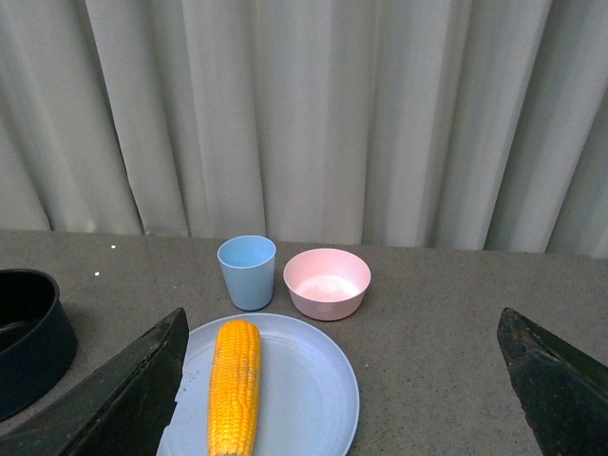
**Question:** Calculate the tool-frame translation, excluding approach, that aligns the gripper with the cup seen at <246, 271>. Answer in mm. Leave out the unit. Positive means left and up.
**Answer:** [82, -211]

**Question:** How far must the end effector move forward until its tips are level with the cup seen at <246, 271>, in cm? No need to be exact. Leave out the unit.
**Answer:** 31

